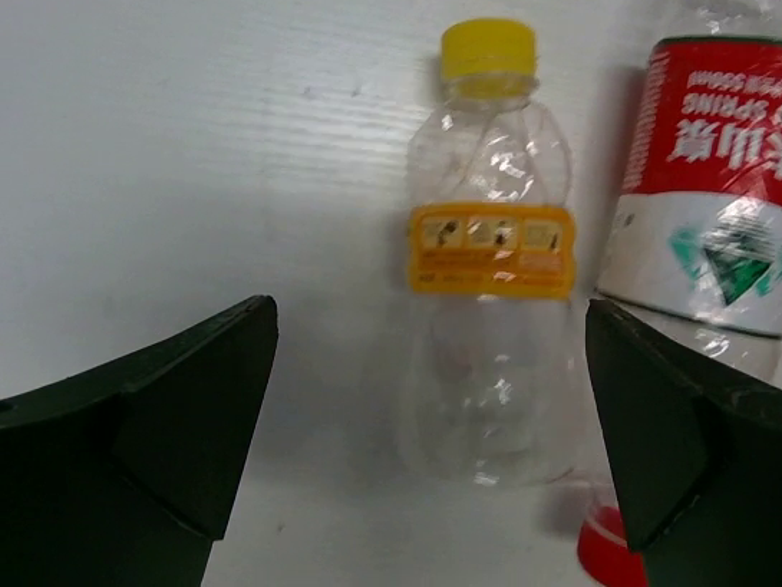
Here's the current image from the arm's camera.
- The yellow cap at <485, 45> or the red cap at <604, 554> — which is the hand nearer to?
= yellow cap
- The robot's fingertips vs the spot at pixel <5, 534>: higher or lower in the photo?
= higher
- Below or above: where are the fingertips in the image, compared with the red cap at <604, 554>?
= above
